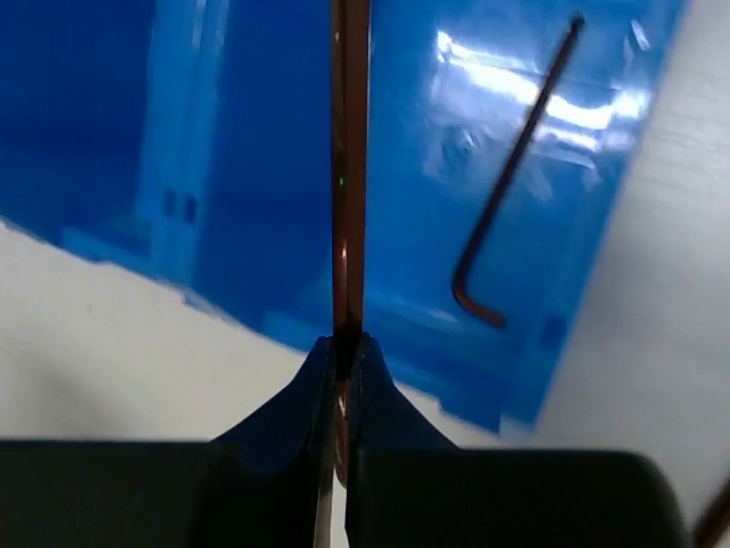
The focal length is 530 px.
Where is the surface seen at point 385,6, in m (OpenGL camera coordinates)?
(0.010, 0.137, -0.273)

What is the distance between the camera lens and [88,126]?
1.040ft

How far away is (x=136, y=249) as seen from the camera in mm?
313

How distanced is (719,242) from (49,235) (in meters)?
0.354

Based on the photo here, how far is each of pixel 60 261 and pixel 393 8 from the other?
0.313m

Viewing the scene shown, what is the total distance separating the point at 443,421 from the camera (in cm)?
29.4

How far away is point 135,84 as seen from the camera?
1.109ft

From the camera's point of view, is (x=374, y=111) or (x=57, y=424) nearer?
(x=374, y=111)

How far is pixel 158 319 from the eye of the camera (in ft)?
1.230

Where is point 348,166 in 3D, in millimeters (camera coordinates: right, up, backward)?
(-4, 24, -118)

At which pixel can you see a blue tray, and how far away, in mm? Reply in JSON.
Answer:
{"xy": [76, 123], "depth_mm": 310}

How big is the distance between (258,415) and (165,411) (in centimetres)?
33.2

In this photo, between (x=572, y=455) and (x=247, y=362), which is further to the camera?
(x=247, y=362)

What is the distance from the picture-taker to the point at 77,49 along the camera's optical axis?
29.9cm

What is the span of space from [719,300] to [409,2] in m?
0.204

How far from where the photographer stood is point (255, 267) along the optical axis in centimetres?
25.0

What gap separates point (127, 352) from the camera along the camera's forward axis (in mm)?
394

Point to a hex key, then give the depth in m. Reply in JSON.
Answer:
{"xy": [350, 162], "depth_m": 0.118}
